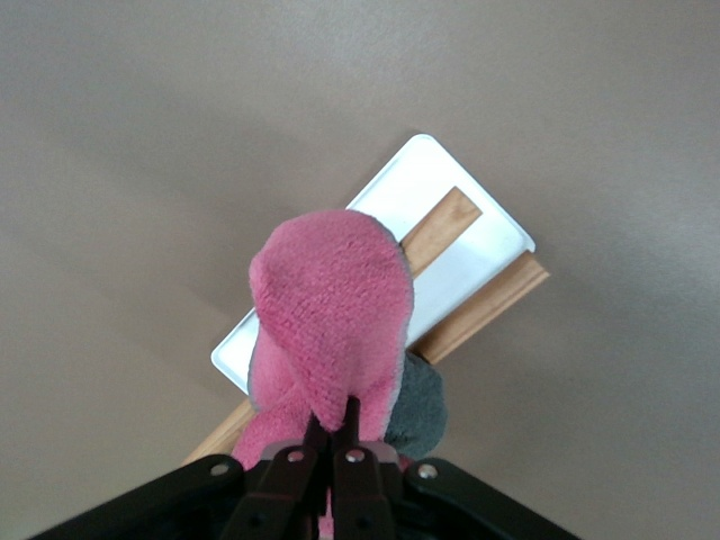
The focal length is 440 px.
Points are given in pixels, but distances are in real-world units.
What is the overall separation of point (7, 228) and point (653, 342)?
0.492 m

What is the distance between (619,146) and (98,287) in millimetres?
390

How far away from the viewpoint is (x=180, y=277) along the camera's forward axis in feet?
1.104

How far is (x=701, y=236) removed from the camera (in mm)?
262

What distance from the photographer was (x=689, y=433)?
30.4cm

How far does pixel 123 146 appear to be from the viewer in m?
0.309

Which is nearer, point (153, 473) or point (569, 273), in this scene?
point (569, 273)

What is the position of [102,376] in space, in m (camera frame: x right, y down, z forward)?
(-0.232, 0.090, 0.385)

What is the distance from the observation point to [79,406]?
0.402m

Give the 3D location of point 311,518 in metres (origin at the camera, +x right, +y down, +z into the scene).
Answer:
(-0.014, 0.064, 0.114)

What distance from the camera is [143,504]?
9.8 cm

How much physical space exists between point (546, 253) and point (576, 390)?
106mm

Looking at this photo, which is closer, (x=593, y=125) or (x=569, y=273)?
(x=593, y=125)

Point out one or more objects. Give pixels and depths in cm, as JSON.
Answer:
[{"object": "cloth", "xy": [334, 304], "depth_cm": 14.3}]

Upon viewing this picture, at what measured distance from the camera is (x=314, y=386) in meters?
0.138

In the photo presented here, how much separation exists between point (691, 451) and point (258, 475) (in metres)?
0.332

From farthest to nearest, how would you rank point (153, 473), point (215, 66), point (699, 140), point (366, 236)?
point (153, 473) > point (215, 66) > point (699, 140) > point (366, 236)

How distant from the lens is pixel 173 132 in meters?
0.299
